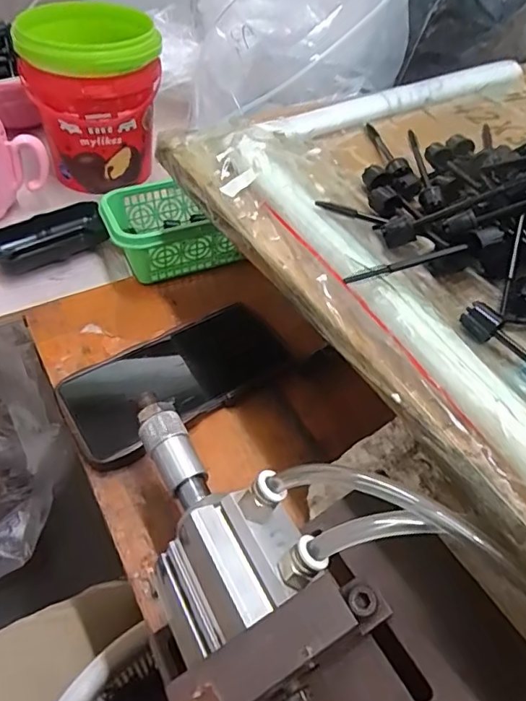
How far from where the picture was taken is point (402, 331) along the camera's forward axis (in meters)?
0.237

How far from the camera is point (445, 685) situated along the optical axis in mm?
237

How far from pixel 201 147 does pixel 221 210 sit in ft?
0.216

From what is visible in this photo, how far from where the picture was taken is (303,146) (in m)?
0.355

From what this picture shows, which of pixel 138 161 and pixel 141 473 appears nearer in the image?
pixel 141 473

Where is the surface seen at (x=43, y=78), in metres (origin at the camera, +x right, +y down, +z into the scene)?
(-0.198, -0.246, 0.445)

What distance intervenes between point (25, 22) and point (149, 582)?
0.500 metres

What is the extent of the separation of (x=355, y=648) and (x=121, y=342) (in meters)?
0.265

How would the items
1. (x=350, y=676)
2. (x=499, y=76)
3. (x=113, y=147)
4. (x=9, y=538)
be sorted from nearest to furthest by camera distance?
(x=350, y=676)
(x=499, y=76)
(x=113, y=147)
(x=9, y=538)

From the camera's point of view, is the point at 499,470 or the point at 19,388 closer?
the point at 499,470

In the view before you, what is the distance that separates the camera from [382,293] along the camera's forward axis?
0.818 feet

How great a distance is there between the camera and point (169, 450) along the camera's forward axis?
10.78 inches

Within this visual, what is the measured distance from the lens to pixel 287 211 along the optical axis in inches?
11.80

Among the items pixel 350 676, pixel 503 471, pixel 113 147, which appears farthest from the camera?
pixel 113 147

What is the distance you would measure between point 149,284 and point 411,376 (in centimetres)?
28.9

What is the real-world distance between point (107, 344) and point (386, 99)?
11.58 inches

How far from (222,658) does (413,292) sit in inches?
6.88

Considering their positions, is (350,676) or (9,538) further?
(9,538)

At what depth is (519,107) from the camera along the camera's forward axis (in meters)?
0.457

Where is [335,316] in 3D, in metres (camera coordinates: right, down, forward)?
(0.036, -0.017, 0.257)

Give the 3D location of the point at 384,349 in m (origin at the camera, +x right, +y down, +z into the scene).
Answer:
(0.055, -0.001, 0.239)

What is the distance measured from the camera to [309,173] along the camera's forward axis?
1.070ft

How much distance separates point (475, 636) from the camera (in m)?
0.249
